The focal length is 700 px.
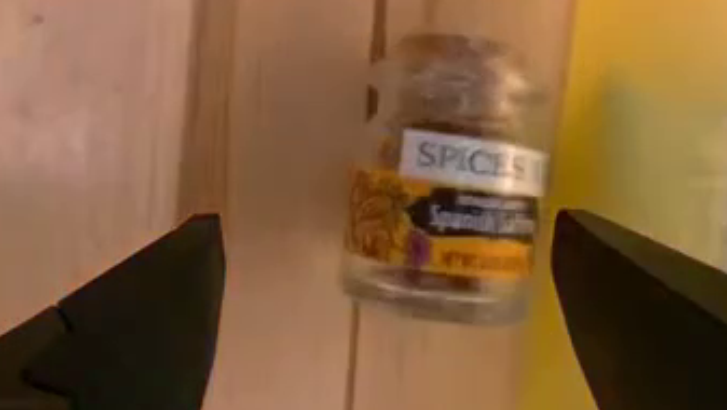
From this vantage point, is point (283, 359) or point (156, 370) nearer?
point (156, 370)

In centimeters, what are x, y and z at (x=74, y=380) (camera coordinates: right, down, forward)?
(-2.5, 1.5, 6.1)

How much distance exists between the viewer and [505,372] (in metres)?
0.189

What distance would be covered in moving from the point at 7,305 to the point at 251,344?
0.181 ft

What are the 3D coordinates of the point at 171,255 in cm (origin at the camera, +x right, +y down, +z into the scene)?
(-2.5, 0.6, 9.0)

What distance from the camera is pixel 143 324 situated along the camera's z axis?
7.3 centimetres

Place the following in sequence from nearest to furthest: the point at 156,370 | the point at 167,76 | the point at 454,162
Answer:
the point at 156,370, the point at 454,162, the point at 167,76

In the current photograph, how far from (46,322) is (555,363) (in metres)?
0.148

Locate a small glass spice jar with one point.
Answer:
[449, 180]

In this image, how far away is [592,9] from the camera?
0.604 feet

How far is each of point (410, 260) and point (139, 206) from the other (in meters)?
0.065

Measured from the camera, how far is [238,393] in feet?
0.562

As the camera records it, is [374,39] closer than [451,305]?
No

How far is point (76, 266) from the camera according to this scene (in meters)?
0.158

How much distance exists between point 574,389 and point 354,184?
89 millimetres

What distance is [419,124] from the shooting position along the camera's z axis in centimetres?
13.9

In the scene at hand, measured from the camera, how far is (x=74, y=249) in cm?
15.8

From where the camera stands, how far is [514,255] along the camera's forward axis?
0.142 metres
